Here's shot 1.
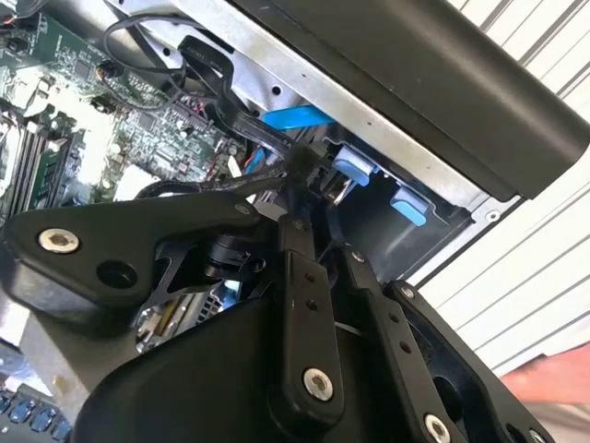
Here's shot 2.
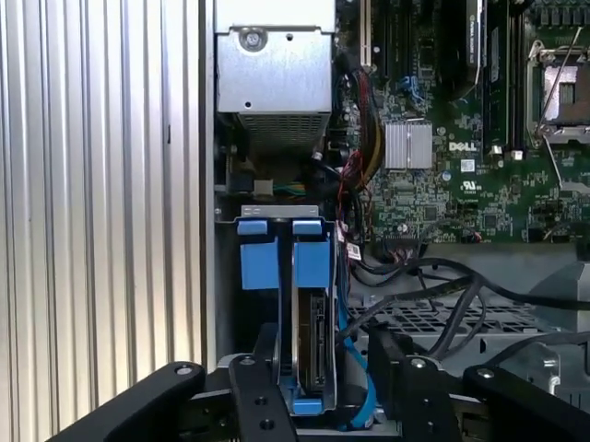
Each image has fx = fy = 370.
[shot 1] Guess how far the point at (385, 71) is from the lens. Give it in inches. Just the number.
4.7

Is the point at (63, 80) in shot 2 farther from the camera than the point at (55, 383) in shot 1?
Yes.

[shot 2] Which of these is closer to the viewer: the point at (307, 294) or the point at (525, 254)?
point at (307, 294)

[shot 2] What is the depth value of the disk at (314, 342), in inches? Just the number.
8.5

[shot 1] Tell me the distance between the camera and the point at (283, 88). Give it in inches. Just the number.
7.7

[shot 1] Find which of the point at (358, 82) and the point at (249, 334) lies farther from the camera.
point at (358, 82)

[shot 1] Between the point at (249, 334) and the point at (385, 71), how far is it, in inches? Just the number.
3.7

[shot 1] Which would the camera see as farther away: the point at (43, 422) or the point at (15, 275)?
point at (43, 422)

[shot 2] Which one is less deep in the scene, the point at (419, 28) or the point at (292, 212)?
point at (292, 212)

